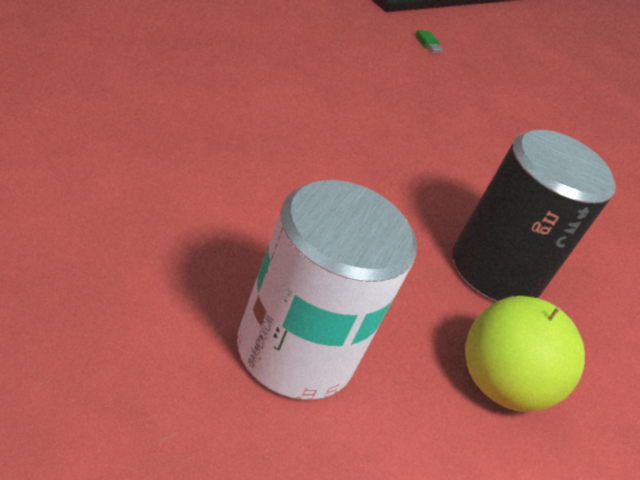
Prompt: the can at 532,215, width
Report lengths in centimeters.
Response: 7.1

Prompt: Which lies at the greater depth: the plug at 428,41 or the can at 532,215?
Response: plug

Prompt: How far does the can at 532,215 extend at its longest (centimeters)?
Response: 12.6

